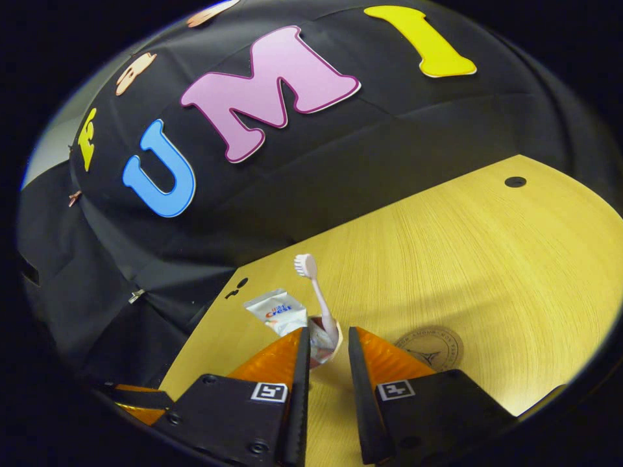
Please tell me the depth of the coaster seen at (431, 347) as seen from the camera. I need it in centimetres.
17.3 centimetres.
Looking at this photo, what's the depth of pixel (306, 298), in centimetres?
41.4 centimetres.
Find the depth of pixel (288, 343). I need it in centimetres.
11.9 centimetres.
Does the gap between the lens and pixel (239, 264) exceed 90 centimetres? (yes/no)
No.
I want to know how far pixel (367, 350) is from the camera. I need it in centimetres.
10.0 centimetres.
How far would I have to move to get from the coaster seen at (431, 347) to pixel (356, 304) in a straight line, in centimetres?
15.9 centimetres.
